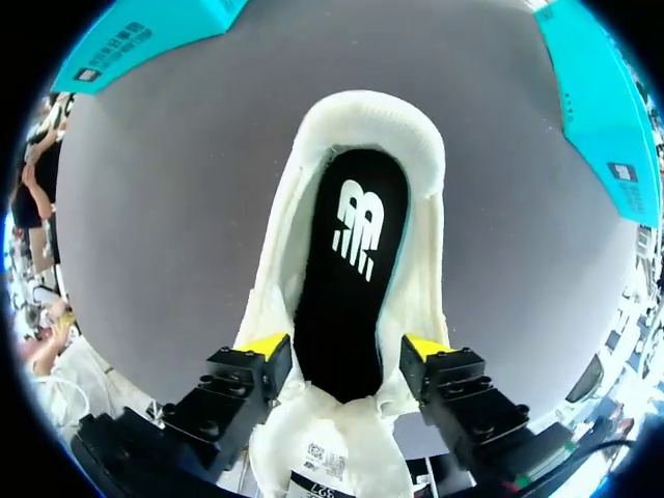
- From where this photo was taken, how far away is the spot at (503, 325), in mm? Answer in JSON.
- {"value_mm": 207}
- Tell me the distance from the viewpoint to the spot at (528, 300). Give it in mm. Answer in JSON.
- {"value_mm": 199}
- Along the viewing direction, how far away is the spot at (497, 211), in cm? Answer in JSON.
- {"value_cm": 16.9}
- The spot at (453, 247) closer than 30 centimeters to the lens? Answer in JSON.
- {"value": true}
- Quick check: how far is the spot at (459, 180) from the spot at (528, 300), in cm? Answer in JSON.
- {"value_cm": 18.2}
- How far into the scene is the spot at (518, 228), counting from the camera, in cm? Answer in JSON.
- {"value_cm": 17.4}
